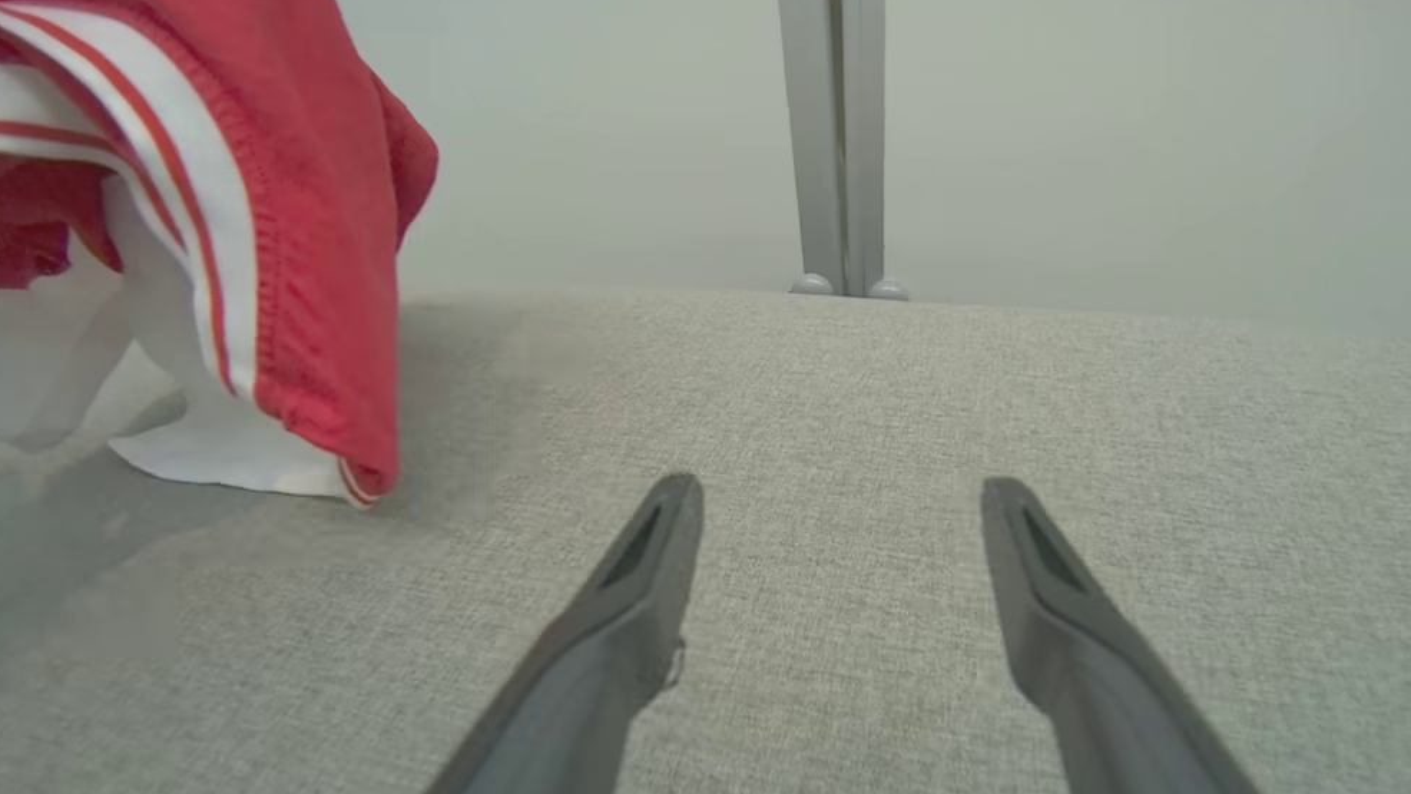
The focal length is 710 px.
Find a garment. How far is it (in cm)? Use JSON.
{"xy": [288, 211], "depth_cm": 18.2}
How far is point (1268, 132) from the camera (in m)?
0.50
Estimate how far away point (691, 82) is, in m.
0.57
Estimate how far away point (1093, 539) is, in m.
0.20
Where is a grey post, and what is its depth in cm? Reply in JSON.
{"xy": [831, 109], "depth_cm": 56.1}
